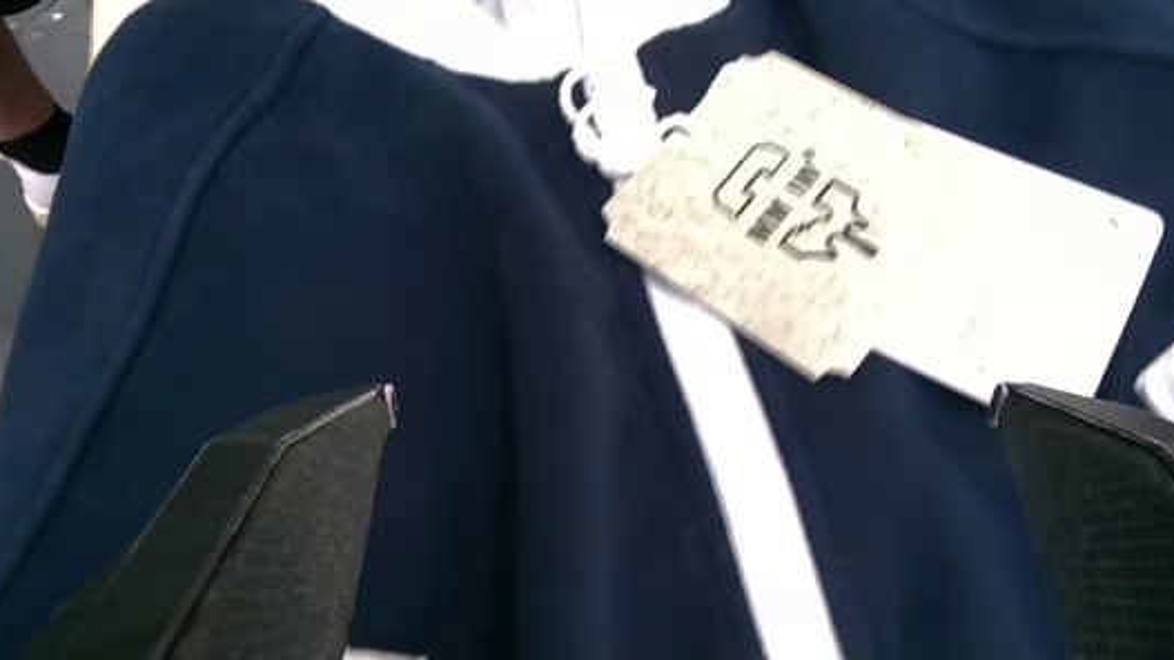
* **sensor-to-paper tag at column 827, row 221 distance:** 18.9 centimeters
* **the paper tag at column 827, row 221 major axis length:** 10.3 centimeters
